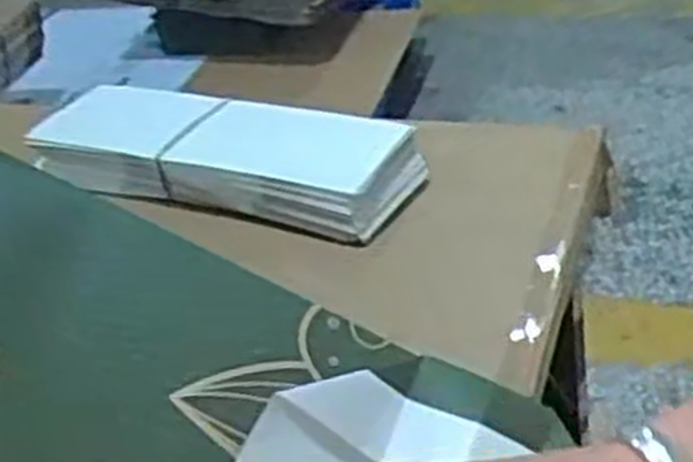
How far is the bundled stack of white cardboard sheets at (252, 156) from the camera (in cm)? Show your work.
Edges: (29, 131), (423, 184)
True size ≈ 28.1 cm
Apparent size = √((423 − 29)² + (184 − 131)²) = 398 px
Focal length ≈ 1060 px
Depth = focal length × true size ÷ apparent size = 1060 × 28.1 ÷ 398 = 74.8 cm
